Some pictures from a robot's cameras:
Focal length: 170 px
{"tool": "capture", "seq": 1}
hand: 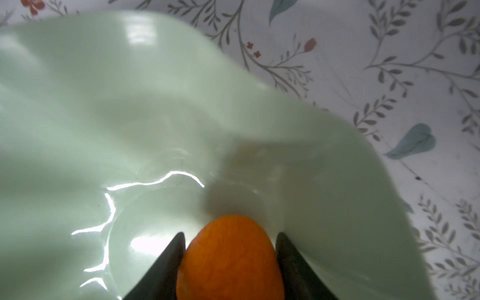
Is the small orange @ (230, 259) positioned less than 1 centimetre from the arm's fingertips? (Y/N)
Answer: N
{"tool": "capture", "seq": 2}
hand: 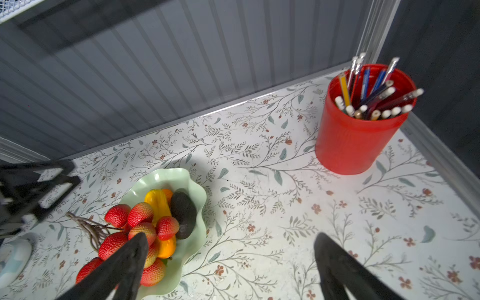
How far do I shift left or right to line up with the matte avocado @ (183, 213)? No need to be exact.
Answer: For the matte avocado @ (183, 213): 9 centimetres to the left.
